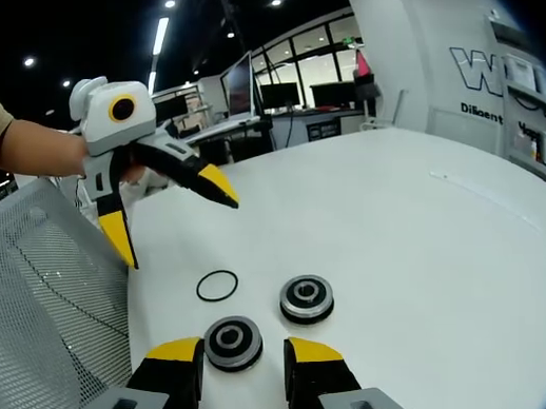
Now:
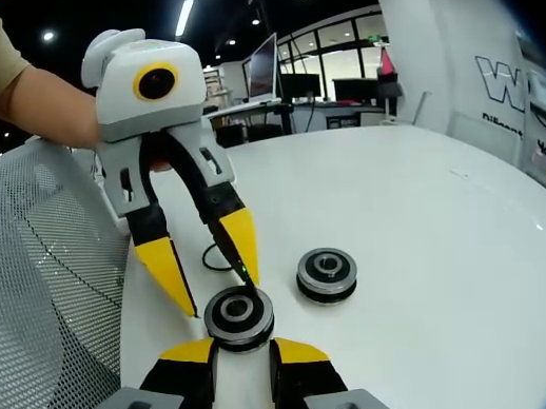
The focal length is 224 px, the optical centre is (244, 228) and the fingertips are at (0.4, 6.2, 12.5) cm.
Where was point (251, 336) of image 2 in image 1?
[244, 358]
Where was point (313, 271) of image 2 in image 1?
[294, 299]
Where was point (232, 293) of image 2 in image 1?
[224, 324]
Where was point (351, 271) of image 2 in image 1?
[327, 294]
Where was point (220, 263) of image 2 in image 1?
[212, 293]
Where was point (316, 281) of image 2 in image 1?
[297, 308]
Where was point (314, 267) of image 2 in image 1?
[294, 295]
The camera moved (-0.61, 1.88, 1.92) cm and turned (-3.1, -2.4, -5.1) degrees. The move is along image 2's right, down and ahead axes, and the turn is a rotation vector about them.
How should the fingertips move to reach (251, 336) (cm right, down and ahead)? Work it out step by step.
Same point in image 1: (244, 358)
Lens distortion: too large to triangulate
Depth ≈ 11.1 cm
Right of the camera ≈ 0.4 cm
Down from the camera ≈ 5.8 cm
From the fingertips = (right, down, depth) − fingertips = (0.4, 5.8, 11.1) − (0.4, 6.2, 12.5) = (0.0, -0.4, -1.4) cm
Is that point where the fingertips would close? yes
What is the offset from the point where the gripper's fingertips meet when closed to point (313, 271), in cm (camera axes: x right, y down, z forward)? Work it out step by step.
Same point in image 1: (294, 299)
Lens distortion: too large to triangulate
Depth ≈ 14.2 cm
Right of the camera ≈ 4.6 cm
Down from the camera ≈ 2.9 cm
From the fingertips = (right, down, depth) − fingertips = (4.6, 2.9, 14.2) − (0.4, 6.2, 12.5) = (4.2, -3.3, 1.7) cm
Is that point where the fingertips would close? no
